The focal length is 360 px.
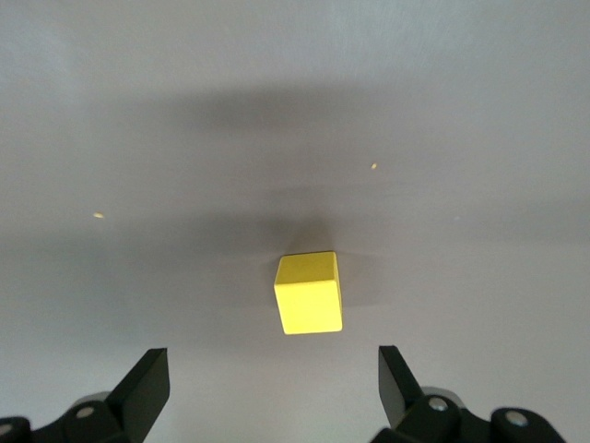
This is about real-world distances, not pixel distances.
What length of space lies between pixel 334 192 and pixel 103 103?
19.8cm

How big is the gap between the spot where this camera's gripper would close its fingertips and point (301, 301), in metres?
0.117

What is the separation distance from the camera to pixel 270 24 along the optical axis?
0.247m

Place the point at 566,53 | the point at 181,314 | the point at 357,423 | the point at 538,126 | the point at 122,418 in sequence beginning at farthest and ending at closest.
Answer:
the point at 357,423 > the point at 181,314 > the point at 538,126 > the point at 566,53 > the point at 122,418

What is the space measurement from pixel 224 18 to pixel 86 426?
9.88 inches

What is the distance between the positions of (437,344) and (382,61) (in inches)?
10.34

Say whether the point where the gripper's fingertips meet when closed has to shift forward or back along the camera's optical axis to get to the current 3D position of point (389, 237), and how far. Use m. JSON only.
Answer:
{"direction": "forward", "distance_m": 0.141}

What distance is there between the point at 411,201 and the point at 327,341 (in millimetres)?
166

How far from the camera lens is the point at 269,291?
34.1cm

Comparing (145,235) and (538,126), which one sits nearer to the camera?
(538,126)

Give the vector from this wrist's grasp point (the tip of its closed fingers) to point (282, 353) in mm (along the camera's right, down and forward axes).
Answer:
(-5, 76, 207)

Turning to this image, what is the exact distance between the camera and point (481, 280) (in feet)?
1.022

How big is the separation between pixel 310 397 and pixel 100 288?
25.1 cm

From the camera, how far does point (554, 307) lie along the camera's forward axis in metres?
0.315

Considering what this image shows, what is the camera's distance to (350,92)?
0.260 metres

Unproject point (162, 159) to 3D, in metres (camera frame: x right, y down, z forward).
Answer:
(-0.113, -0.053, 0.297)

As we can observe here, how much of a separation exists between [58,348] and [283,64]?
0.398 metres

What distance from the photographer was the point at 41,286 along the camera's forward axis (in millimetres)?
369

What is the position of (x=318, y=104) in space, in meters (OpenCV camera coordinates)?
(0.016, -0.088, 0.266)

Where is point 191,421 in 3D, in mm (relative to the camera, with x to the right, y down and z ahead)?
(-130, 242, 432)

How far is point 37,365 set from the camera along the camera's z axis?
421mm

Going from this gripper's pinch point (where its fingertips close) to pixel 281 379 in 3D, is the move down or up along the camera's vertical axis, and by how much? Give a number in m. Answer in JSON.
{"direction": "down", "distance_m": 0.111}

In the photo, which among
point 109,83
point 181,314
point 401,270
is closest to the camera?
point 109,83

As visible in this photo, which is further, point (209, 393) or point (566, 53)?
point (209, 393)

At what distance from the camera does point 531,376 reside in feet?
1.145

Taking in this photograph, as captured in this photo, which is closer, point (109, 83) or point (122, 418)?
point (122, 418)

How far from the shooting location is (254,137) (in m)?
0.282
